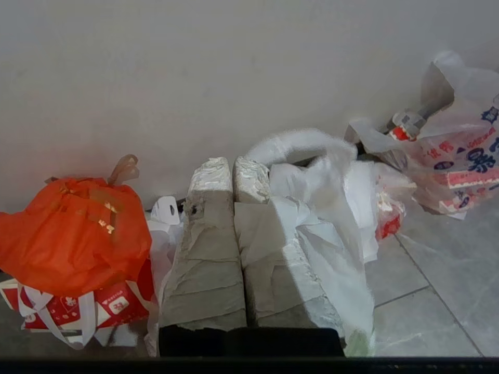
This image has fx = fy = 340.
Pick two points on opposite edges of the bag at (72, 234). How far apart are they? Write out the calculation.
Actual span ≈ 19.9 cm
Opposite edges: (56, 179), (90, 291)
Span in pixels = sqrt((90 - 56)^2 + (291 - 179)^2) = 117 px
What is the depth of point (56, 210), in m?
0.53
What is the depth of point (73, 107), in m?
0.52
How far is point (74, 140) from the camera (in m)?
0.57
